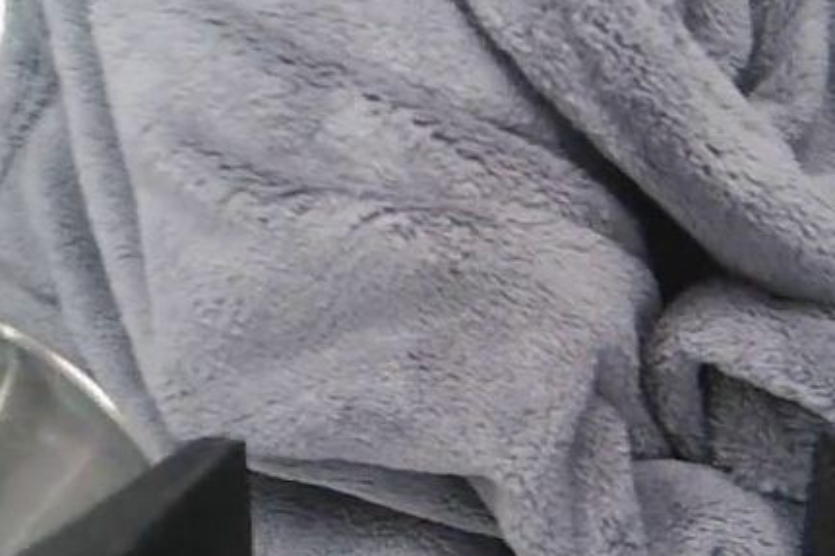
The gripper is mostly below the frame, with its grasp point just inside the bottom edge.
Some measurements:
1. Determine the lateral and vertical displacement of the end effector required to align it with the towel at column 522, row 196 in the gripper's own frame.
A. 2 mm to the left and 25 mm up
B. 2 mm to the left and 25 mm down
A. 2 mm to the left and 25 mm up
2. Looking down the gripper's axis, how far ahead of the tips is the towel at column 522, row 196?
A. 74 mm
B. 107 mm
A. 74 mm
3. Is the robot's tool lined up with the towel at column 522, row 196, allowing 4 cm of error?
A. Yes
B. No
A. Yes
